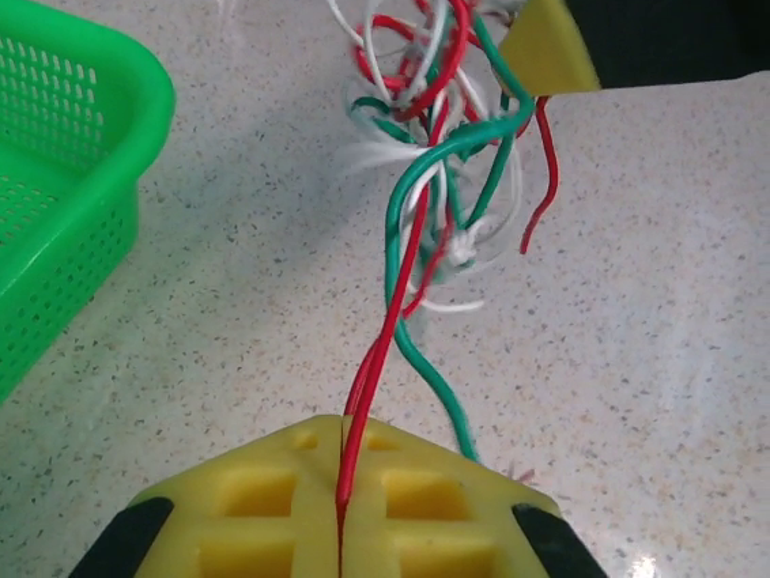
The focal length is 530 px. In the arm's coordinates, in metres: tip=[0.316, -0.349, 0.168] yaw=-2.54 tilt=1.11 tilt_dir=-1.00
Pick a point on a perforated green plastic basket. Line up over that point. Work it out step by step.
Perforated green plastic basket: at (131, 82)
Spot straight below the gripper: (315, 557)
Error right in the image ≈ -0.095 m
Error up in the image ≈ 0.178 m
Image right, in the arm's axes = (cos(yaw), sin(yaw)) = (cos(-2.54), sin(-2.54)) = (-0.824, -0.566)
Image up, in the arm's axes = (-sin(yaw), cos(yaw)) = (0.566, -0.824)
Move = error right × image right + error up × image up = -0.095 × (-0.824, -0.566) + 0.178 × (0.566, -0.824) = (0.179, -0.093) m
Goal = tip + move = (0.316, -0.349) + (0.179, -0.093) = (0.495, -0.442) m
Distance to move = √(0.179² + (-0.093)²) = 0.202 m
Lined up before the move (within 0.02 m)? 0.202 ≥ 0.02, so no
